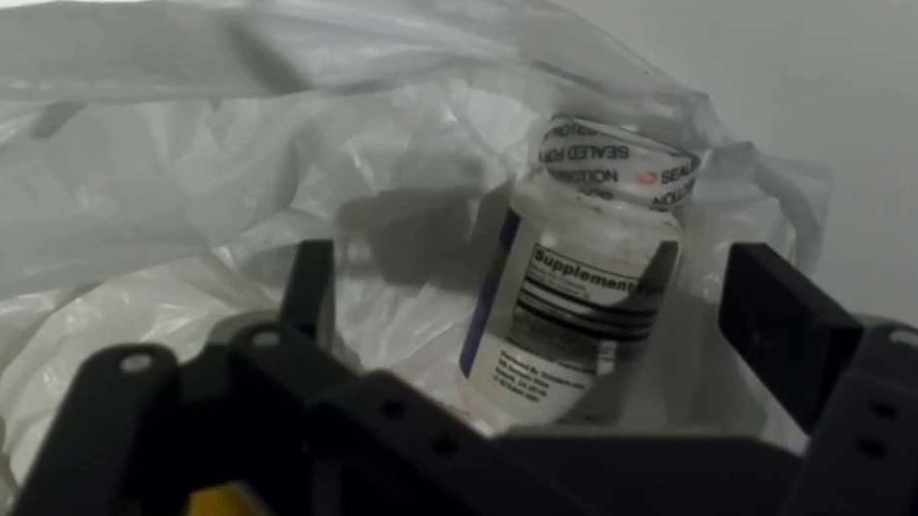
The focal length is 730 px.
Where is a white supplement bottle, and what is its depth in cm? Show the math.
Location: (569, 281)
Opposite edges: (495, 257), (659, 309)
Size in the image = √((659 − 495)² + (309 − 257)²) = 172 px
Physical size ≈ 4.2 cm
Depth = focal length × physical size ÷ size in the image = 730 × 4.2 ÷ 172 = 17.8 cm
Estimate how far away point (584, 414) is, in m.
0.185
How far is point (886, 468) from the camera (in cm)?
8.1
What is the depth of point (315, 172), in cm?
19.0
